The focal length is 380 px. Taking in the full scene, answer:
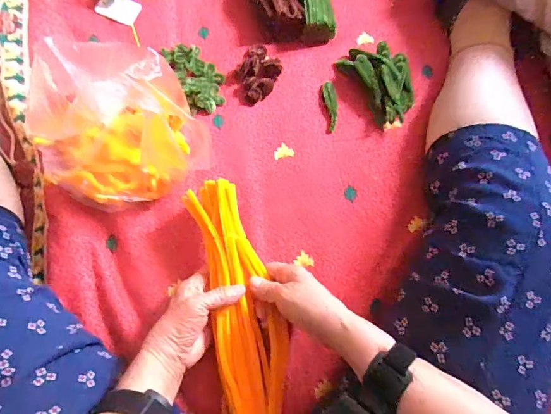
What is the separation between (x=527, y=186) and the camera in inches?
15.42

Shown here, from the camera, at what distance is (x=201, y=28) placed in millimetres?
575

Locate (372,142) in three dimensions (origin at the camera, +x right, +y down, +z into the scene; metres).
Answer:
(0.135, -0.089, 0.524)

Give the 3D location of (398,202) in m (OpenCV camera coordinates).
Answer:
(0.157, -0.006, 0.483)

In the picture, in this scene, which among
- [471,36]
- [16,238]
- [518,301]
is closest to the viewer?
[518,301]

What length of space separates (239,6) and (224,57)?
3.59 inches

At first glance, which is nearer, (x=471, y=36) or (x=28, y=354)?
(x=28, y=354)

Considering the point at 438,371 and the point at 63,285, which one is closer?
the point at 438,371

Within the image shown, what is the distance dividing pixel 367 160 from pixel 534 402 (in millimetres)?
317

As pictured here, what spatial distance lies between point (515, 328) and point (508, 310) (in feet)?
0.05

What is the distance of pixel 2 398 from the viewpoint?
33.1cm

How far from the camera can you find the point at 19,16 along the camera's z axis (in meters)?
0.52

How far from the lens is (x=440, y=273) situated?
398 mm

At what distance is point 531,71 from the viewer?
516 mm

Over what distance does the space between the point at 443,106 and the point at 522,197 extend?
0.19 meters

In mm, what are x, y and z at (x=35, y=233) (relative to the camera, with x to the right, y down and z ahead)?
(-303, 34, 477)

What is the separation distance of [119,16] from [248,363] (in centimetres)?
52.3

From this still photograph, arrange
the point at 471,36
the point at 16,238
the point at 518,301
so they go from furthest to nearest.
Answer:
1. the point at 471,36
2. the point at 16,238
3. the point at 518,301

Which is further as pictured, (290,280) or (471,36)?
(471,36)

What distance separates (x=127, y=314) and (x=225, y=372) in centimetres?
14.0

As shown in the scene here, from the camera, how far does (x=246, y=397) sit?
412 mm

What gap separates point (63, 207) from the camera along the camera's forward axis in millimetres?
460

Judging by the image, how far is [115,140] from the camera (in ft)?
1.43
